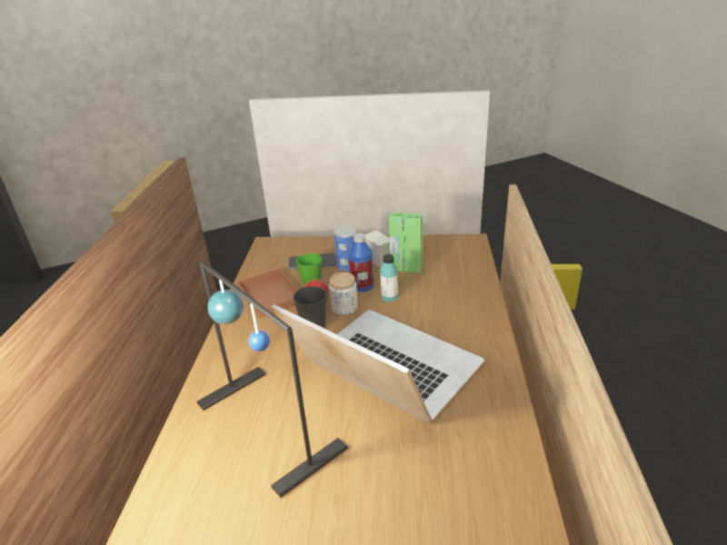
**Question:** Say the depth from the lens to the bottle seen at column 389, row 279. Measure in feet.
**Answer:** 4.8 feet from the camera.

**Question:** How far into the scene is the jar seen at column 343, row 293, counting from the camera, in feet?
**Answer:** 4.6 feet.

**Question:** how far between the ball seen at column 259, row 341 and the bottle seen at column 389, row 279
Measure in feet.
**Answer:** My estimate is 1.8 feet.

